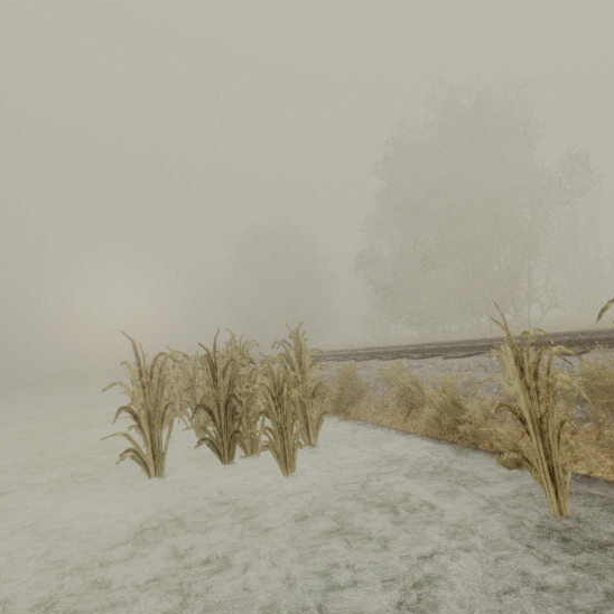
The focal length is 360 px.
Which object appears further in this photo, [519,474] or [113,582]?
[519,474]

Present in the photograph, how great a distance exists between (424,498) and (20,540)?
13.3 ft

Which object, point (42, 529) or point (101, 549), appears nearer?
point (101, 549)

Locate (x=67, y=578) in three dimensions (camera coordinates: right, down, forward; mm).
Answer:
(-1907, 2171, 2901)

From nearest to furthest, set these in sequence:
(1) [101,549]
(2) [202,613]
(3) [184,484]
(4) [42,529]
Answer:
1. (2) [202,613]
2. (1) [101,549]
3. (4) [42,529]
4. (3) [184,484]

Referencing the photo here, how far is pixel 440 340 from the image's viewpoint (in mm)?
20054

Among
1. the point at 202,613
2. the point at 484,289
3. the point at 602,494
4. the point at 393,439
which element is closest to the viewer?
the point at 202,613

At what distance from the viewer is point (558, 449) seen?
246 centimetres

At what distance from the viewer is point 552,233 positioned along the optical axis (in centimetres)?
2554

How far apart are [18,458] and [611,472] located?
32.4ft

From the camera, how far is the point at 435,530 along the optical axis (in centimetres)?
271

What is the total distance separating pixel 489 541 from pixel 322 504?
151 cm

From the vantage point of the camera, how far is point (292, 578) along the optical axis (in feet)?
8.03

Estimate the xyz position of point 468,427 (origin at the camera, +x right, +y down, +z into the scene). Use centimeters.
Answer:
(182, 135, 399)

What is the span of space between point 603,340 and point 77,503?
7.43 metres

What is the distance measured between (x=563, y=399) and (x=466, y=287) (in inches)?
650

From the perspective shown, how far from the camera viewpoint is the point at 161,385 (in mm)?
4797

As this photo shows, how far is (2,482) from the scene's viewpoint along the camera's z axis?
591cm

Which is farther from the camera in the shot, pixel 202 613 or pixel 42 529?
pixel 42 529

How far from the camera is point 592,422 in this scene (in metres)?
3.41
